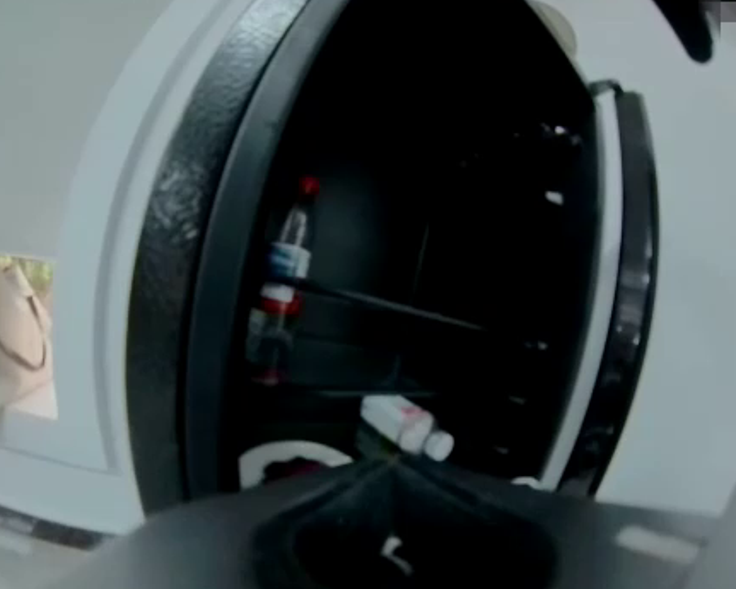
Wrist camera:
Can you tell if pixel (212,210) is closer to the camera than the plate near (289,449)?
Yes.

Need to know the nearer one: pixel (559,419) or pixel (306,308).
Pixel (559,419).

How far from pixel (306,308) is the plate near (289,449)?
8.0 inches.

Along the viewing direction, how far away is pixel (241,137)?
3.1 inches.

Less than 5 inches from the camera: is that where pixel (610,316) is?
No.

Given pixel (388,444) and pixel (366,238), return the one closer to the camera.
Pixel (388,444).

